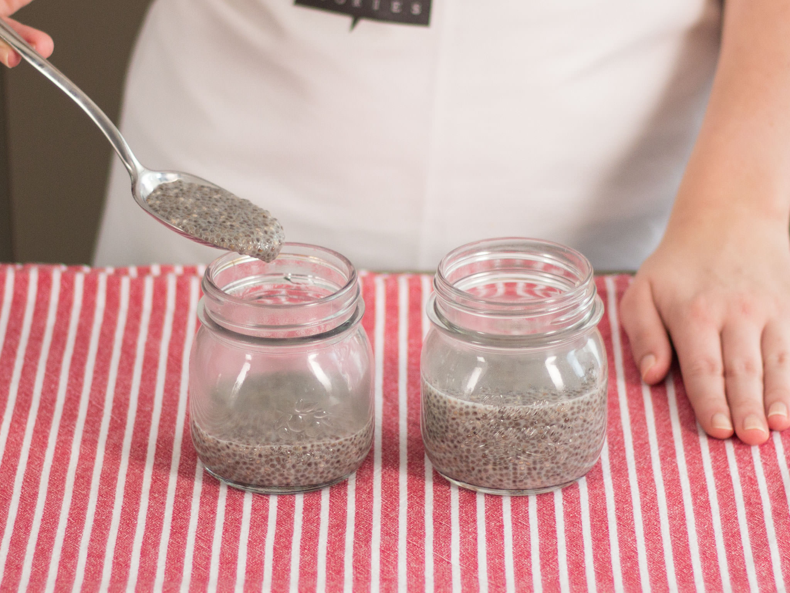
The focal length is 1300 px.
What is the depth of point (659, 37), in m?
0.78
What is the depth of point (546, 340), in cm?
55.2
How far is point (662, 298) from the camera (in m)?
0.67
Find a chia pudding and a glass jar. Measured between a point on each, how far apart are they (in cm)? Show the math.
Chia pudding: pixel (515, 436), depth ≈ 55.4 cm
Glass jar: pixel (513, 369), depth ≈ 56.0 cm
Offset across the image ≈ 2.8 cm
Depth offset = 56.0 - 55.4 = 0.6 cm
Straight-line distance = √(offset across the image² + depth offset²) = √(2.8² + 0.6²) = 2.9 cm
